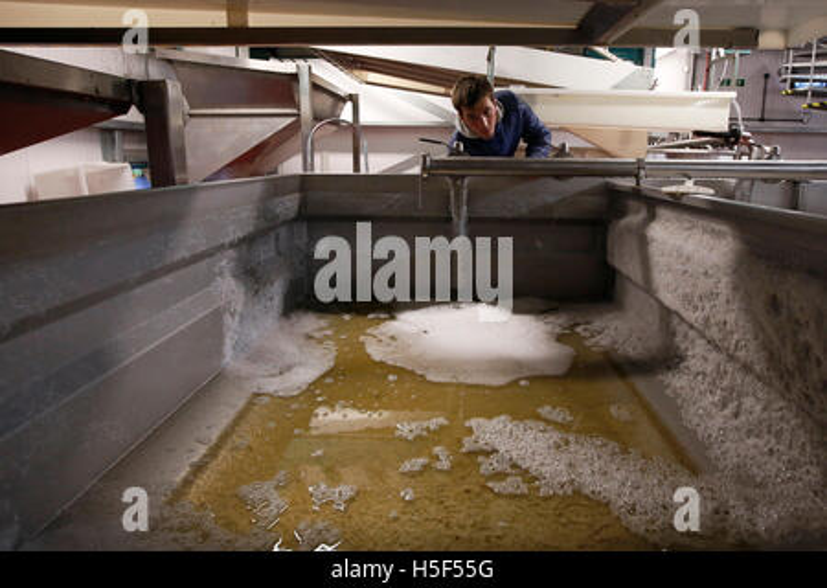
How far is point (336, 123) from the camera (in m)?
2.691
